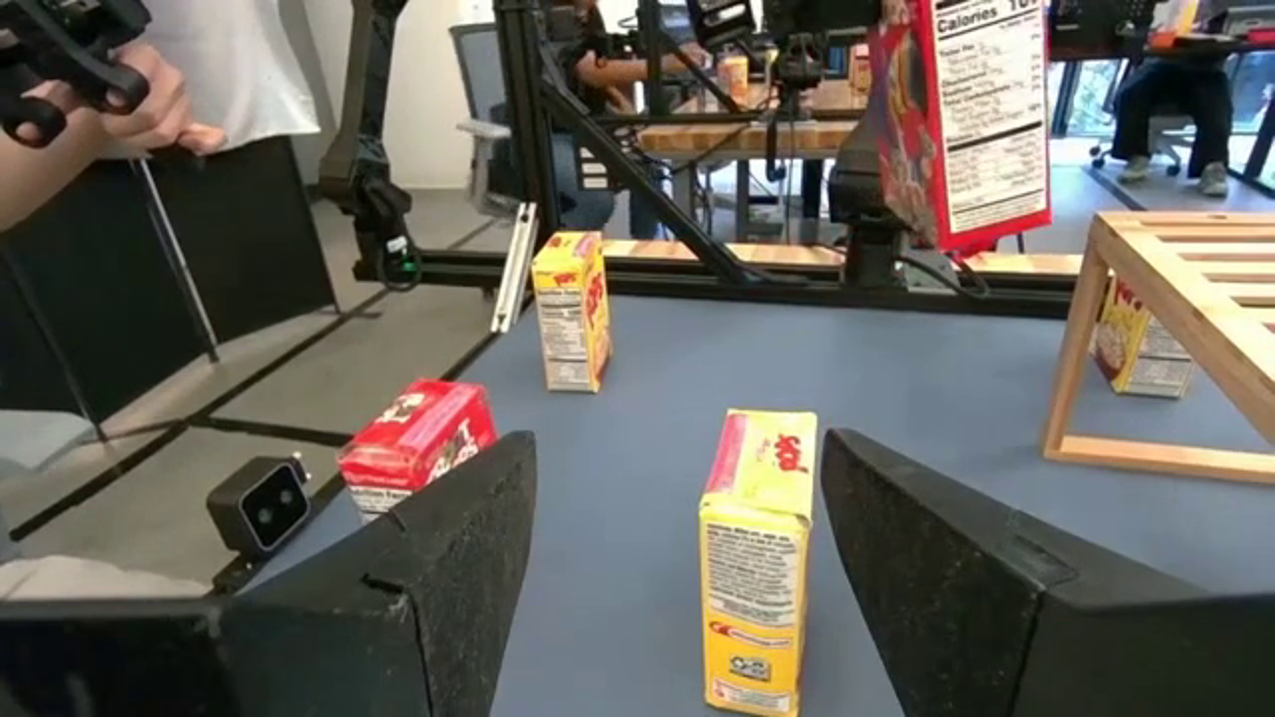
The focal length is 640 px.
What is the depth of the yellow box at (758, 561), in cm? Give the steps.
Actual span ≈ 4.2 cm
Edges: (700, 558), (806, 565)
Span in pixels = sqrt((806 - 700)^2 + (565 - 558)^2) = 106 px
Depth = focal length * actual span / span in pixels = 640 * 4.2 / 106 = 25.4 cm
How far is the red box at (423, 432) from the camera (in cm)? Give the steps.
Actual span ≈ 7.9 cm
Edges: (347, 481), (484, 393)
Span in pixels = sqrt((484 - 347)^2 + (481 - 393)^2) = 163 px
Depth = focal length * actual span / span in pixels = 640 * 7.9 / 163 = 31.0 cm
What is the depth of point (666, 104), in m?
1.88
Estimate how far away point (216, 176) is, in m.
2.46
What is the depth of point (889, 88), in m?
0.29
